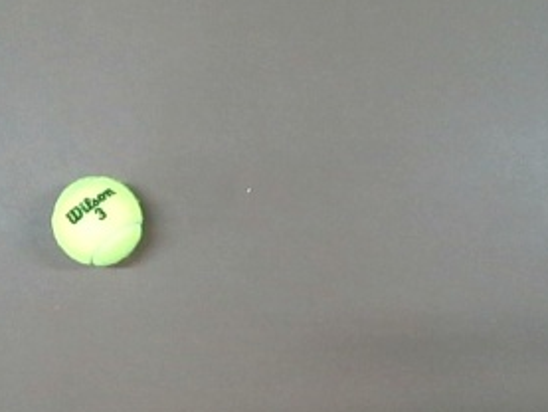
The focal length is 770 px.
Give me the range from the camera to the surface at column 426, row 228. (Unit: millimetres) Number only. 648
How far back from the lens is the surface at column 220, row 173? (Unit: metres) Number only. 0.632
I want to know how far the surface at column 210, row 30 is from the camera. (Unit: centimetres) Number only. 63.8
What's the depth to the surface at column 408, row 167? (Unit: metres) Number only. 0.649
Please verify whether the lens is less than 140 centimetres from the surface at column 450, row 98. Yes.
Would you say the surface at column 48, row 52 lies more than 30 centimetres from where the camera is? Yes.
